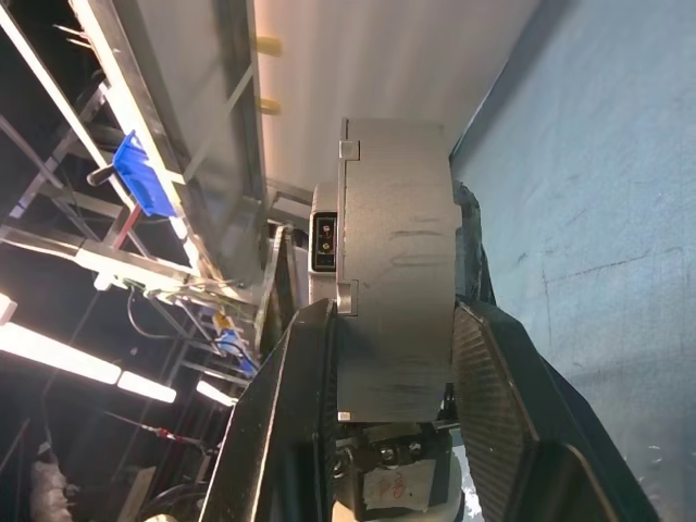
[request] Find the depth of pixel (x=72, y=251).
[reply] 119.1 cm
[request] Please report the distance between the lens and pixel (x=288, y=37).
[reply] 71.0 cm
[request] What's the length of the vector from pixel (x=555, y=136) to pixel (x=406, y=302)?
[reply] 35.4 cm
